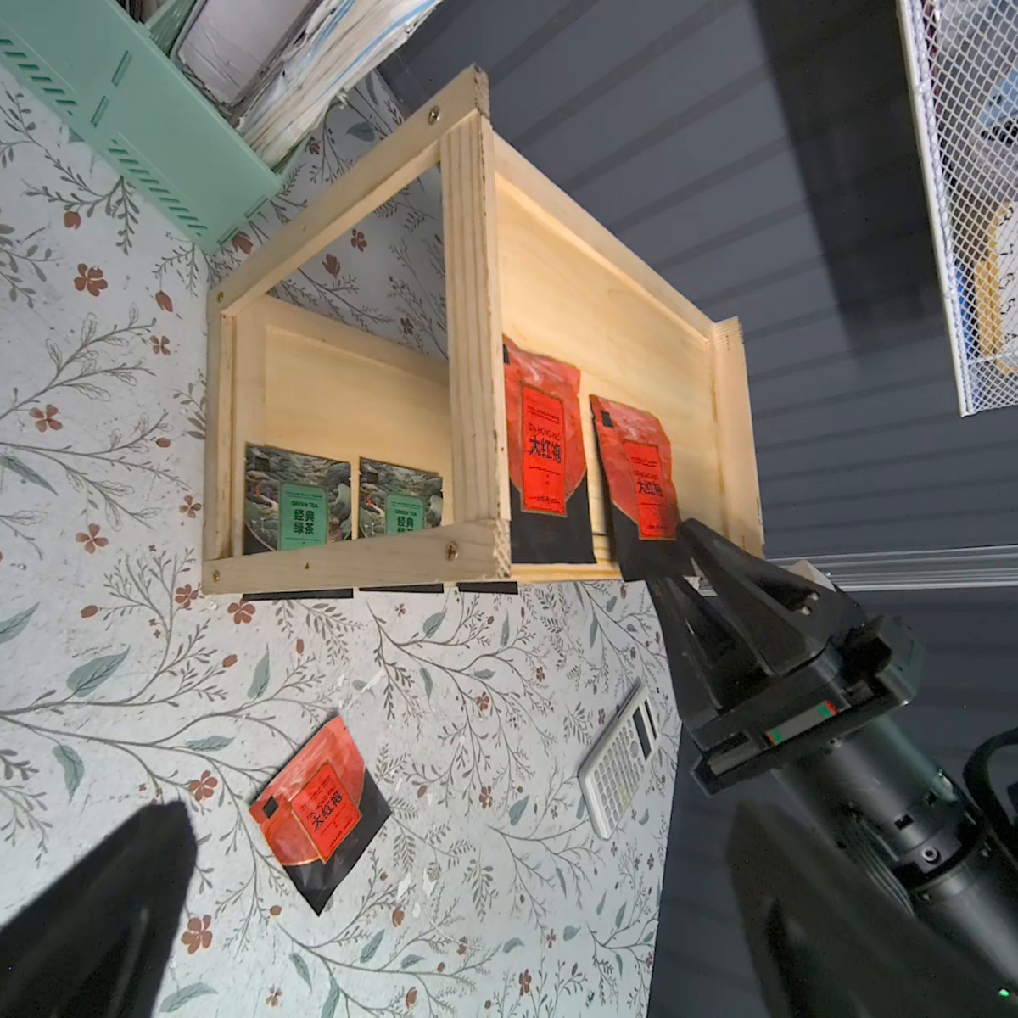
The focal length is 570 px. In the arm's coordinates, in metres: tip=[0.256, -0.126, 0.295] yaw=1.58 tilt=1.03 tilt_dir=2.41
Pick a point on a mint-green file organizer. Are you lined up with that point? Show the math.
Mint-green file organizer: pixel (73, 47)
Spot straight below the gripper: (24, 708)
Offset right in the picture ≈ -0.031 m, ignoring height (the point only appears right of the landing spot because of the viewpoint)
Offset up in the picture ≈ 0.298 m
Picture right, in the arm's axes = (cos(yaw), sin(yaw)) = (cos(1.58), sin(1.58)) = (-0.009, 1.000)
Picture up, in the arm's axes = (-sin(yaw), cos(yaw)) = (-1.000, -0.009)
Move = offset right * picture right + offset up * picture up = -0.031 * (-0.009, 1.000) + 0.298 * (-1.000, -0.009) = (-0.298, -0.034) m
Target = tip + move = (0.256, -0.126) + (-0.298, -0.034) = (-0.042, -0.160) m
Length of the move = sqrt((-0.298)^2 + (-0.034)^2) = 0.300 m
Lined up (within 0.02 m)? 0.300 >= 0.02, so no
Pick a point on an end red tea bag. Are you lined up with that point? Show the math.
End red tea bag: pixel (321, 811)
Spot straight below the gripper: (24, 708)
Offset right in the picture ≈ 0.170 m
Offset up in the picture ≈ -0.075 m
Picture right, in the arm's axes = (cos(yaw), sin(yaw)) = (cos(1.58), sin(1.58)) = (-0.009, 1.000)
Picture up, in the arm's axes = (-sin(yaw), cos(yaw)) = (-1.000, -0.009)
Move = offset right * picture right + offset up * picture up = 0.170 * (-0.009, 1.000) + (-0.075) * (-1.000, -0.009) = (0.073, 0.171) m
Target = tip + move = (0.256, -0.126) + (0.073, 0.171) = (0.329, 0.045) m
Length of the move = sqrt(0.073^2 + 0.171^2) = 0.186 m
Lined up (within 0.02 m)? 0.186 >= 0.02, so no
